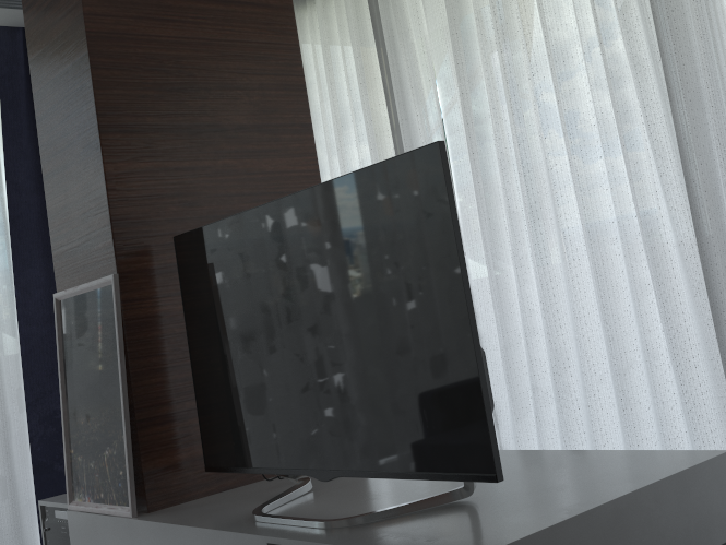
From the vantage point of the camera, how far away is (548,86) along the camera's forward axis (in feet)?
11.5

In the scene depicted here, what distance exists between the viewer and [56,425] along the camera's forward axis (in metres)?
4.46

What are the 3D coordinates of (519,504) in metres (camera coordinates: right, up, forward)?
(0.34, -0.50, 2.13)

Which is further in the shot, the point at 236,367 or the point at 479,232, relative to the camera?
the point at 479,232

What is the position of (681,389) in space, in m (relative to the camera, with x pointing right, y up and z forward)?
(1.04, -0.38, 3.13)

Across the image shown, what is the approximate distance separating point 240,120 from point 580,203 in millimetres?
1217

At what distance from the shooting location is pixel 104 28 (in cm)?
302

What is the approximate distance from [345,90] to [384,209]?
2.43 metres

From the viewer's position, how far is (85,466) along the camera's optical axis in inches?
125

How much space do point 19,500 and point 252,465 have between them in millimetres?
2078

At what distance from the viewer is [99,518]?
306cm

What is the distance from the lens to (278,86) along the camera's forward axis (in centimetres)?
338

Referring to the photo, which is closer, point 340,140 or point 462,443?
point 462,443

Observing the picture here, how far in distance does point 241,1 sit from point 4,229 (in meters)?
1.77

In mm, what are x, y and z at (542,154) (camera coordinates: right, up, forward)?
(673, 442, 3570)

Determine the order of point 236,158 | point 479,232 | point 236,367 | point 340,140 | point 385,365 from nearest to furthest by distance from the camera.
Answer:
point 385,365 → point 236,367 → point 236,158 → point 479,232 → point 340,140

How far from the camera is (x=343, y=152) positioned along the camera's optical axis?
4448 mm

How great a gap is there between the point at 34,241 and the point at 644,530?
3.30 metres

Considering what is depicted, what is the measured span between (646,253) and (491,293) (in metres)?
0.75

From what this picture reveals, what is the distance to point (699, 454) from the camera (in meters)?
2.29

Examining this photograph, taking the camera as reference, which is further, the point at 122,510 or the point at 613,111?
the point at 613,111

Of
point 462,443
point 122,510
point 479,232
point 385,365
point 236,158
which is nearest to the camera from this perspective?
point 462,443

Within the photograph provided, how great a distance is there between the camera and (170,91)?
10.3ft
